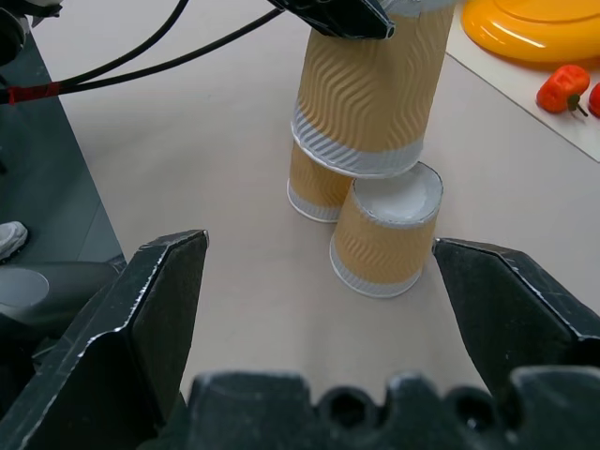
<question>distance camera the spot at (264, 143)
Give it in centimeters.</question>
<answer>Roughly 34.6 cm.</answer>
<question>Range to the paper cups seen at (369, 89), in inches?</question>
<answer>Roughly 6.5 in.</answer>
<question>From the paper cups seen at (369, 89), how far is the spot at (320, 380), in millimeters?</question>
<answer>Roughly 175 mm.</answer>
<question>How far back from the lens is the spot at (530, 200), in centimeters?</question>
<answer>Roughly 30.7 cm.</answer>
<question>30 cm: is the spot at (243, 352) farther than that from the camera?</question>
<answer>No.</answer>
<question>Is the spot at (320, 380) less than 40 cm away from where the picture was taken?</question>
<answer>Yes.</answer>
